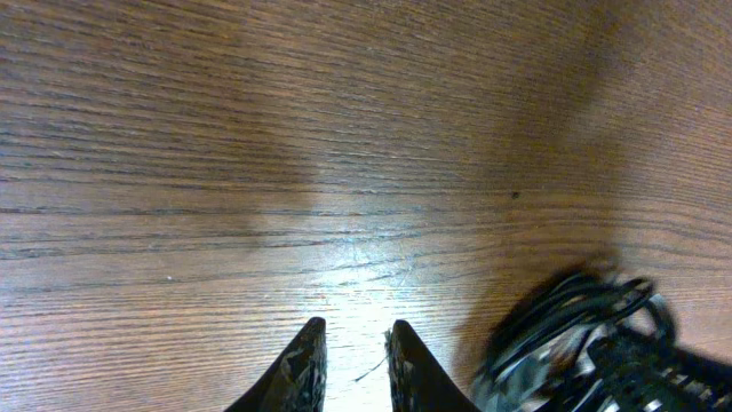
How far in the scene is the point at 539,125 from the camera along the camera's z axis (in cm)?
12.8

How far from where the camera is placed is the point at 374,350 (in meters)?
0.15

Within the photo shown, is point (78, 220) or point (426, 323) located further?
point (426, 323)

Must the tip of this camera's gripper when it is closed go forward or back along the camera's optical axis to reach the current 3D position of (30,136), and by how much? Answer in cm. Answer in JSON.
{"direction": "back", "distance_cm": 1.9}

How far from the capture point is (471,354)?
173 millimetres

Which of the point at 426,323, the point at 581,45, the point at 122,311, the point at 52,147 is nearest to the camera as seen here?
the point at 52,147

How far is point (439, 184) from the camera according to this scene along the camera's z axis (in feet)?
0.40

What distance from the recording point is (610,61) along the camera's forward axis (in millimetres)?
128

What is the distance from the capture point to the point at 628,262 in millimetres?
193

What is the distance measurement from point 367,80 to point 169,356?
0.328 ft

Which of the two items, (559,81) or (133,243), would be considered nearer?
(133,243)

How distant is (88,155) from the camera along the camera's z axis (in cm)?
8.1

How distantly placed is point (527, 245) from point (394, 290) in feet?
0.20

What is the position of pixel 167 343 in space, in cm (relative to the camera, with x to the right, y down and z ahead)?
(-5.9, 4.1, 10.9)

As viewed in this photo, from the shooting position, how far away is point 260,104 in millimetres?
91

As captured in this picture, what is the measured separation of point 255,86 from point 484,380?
6.66 inches

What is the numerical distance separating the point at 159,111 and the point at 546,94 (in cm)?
11.5

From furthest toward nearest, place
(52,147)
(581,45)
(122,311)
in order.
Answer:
(581,45) > (122,311) > (52,147)

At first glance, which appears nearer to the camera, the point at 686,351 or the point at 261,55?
the point at 261,55

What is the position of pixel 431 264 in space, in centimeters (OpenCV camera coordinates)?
(2.4, 2.2, 13.7)

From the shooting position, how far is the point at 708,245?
0.22m

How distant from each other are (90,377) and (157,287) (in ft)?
0.11

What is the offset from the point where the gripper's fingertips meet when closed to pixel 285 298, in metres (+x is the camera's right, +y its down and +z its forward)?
(-0.025, -0.004, 0.023)

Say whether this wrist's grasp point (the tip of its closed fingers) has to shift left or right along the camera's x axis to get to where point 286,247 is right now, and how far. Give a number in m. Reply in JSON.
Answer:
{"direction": "left", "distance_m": 0.023}

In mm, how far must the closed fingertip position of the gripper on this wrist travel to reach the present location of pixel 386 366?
67

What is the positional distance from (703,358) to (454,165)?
141mm

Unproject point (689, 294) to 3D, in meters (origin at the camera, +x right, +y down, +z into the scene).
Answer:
(0.212, 0.058, 0.241)
